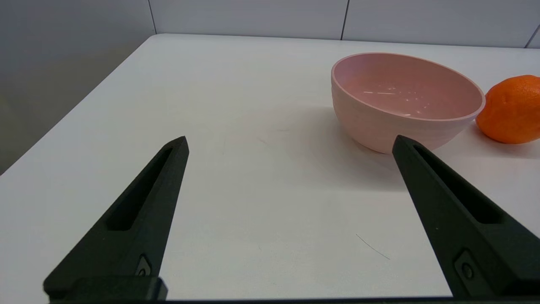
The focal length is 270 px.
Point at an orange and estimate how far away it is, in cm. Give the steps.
Location: (512, 109)
Endpoints: (507, 78), (507, 143)
Size in the image = 143 - 78 = 65 px
True size ≈ 7.3 cm
Depth = focal length · true size / size in the image = 270 · 7.3 / 65 = 30.3 cm
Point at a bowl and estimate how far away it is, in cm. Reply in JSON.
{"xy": [405, 101], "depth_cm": 33.5}
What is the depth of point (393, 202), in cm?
25.2
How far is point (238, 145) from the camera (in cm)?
30.7
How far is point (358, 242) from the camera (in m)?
0.22
